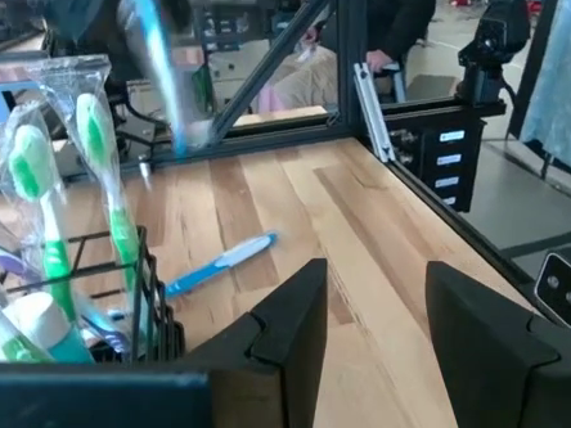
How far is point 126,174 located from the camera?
0.601 metres

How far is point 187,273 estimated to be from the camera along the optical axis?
1.304 feet

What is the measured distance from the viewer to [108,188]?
210 mm

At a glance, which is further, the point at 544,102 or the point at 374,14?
the point at 544,102

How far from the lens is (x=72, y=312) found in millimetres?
256

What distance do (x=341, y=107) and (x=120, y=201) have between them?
468 mm

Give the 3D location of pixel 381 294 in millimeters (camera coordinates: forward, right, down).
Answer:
(342, 80, 68)

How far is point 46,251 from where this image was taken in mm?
228

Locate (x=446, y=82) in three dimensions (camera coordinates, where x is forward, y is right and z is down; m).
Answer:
(3.552, 1.437, -1.170)

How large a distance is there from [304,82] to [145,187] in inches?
57.53

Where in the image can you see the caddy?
(117, 298)

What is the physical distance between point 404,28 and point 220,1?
168.0 centimetres

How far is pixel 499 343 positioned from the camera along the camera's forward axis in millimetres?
62

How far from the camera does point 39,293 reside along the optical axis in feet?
0.739

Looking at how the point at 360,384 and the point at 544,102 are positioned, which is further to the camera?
the point at 544,102

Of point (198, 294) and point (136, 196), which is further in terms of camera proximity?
point (136, 196)

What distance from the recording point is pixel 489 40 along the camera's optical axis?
2.021 ft

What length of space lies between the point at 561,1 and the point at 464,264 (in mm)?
2302
